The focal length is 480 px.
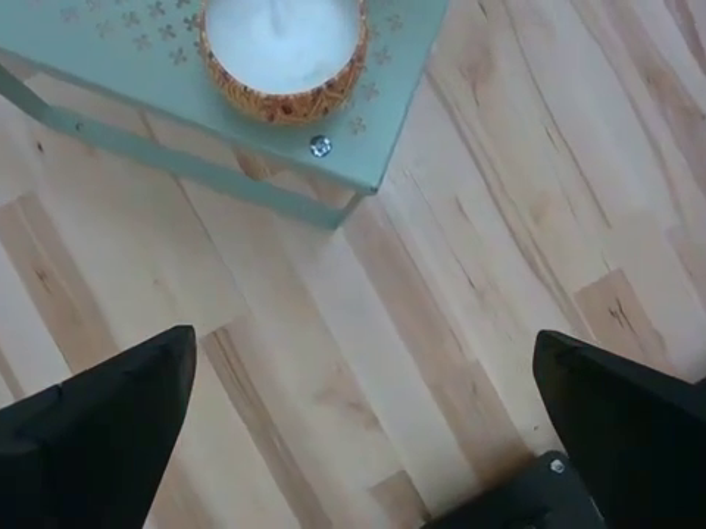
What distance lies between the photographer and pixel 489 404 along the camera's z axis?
1.183 feet

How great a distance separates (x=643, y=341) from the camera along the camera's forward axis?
37.5 cm

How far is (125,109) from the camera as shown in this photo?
33.6 centimetres

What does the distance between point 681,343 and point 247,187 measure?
1.146 feet

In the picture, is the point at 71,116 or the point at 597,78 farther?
the point at 597,78

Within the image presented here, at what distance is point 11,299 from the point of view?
1.061ft

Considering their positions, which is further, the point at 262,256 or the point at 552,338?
the point at 262,256

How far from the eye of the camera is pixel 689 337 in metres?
0.377

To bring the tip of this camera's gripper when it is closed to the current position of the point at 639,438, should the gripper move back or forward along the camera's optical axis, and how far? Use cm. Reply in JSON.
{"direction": "back", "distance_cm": 3.0}

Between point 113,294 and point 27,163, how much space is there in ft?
0.373

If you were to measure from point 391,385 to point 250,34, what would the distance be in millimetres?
261

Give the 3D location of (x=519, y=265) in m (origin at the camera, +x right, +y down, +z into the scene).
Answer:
(0.125, 0.001, 0.367)

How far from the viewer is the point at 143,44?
19.3cm

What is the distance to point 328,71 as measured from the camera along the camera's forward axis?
17.1 centimetres

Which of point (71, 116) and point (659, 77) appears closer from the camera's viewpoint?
point (71, 116)

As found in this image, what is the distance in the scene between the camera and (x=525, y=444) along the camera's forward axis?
14.28 inches

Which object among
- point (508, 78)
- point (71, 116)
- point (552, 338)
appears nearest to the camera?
point (552, 338)

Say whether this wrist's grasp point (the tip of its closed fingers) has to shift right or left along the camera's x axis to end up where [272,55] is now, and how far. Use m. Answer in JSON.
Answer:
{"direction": "left", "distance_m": 0.032}

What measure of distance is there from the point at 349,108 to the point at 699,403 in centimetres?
16.4

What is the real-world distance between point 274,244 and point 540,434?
244 millimetres

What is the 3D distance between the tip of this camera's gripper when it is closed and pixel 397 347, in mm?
250

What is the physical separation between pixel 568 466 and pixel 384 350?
15.1cm

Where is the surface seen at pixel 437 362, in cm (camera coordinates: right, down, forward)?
(6.2, 7.3, 35.7)

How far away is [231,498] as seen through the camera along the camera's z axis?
1.103ft

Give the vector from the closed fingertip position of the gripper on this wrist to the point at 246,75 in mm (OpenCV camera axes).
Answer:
(-41, -86, 56)

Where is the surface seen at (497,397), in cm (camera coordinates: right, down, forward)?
(10.7, 9.9, 36.1)

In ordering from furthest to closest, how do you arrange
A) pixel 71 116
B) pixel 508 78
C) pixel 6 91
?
1. pixel 508 78
2. pixel 71 116
3. pixel 6 91
